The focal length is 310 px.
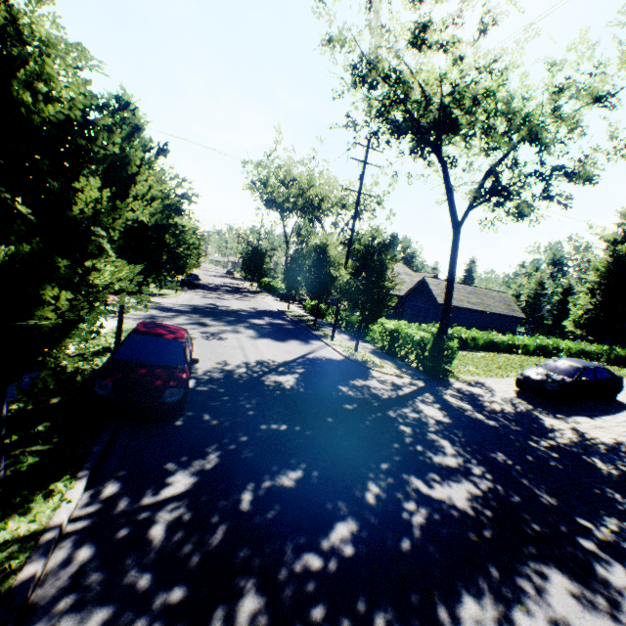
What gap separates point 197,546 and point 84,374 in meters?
6.57

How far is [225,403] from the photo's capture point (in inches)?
340

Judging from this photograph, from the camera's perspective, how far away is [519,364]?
68.8 feet

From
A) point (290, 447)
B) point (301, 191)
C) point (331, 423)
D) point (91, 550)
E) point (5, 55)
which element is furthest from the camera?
point (301, 191)

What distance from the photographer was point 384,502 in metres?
5.75

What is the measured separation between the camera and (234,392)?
945 cm

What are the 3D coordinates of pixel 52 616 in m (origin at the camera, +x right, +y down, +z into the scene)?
(-2.66, 3.10, 3.20)

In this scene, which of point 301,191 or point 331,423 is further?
point 301,191

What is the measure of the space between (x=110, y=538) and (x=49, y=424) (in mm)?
3277

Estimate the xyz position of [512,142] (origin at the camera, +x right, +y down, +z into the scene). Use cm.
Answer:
(1246, -1068, 1959)

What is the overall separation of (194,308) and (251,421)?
55.8 feet

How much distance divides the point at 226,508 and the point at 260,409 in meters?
3.69

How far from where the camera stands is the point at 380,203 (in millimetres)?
33562

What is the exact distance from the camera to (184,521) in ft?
15.1

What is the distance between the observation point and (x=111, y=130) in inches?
189

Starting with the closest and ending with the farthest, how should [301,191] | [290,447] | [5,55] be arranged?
[5,55], [290,447], [301,191]

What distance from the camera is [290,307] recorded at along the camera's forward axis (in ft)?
112

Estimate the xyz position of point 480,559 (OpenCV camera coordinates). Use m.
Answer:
(2.58, 3.80, 4.82)

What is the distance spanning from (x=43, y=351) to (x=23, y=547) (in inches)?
90.8

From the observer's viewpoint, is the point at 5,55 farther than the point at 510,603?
No

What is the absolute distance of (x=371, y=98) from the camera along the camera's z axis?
76.6ft

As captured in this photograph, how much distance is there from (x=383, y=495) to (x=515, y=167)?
22.1 m

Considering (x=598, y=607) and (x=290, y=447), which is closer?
(x=598, y=607)
